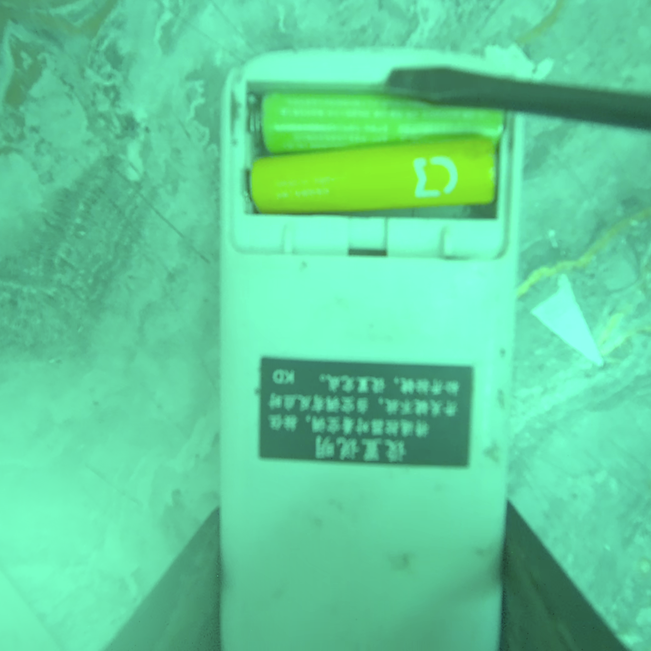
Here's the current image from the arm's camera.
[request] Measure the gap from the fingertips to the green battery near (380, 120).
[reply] 8.0 cm
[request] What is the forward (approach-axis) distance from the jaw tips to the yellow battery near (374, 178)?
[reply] 1.0 cm
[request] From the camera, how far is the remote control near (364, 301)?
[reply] 7.3 cm
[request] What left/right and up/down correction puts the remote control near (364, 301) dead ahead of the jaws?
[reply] right by 0.2 cm; up by 5.3 cm
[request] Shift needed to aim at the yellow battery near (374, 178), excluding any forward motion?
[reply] right by 0.4 cm; up by 7.1 cm
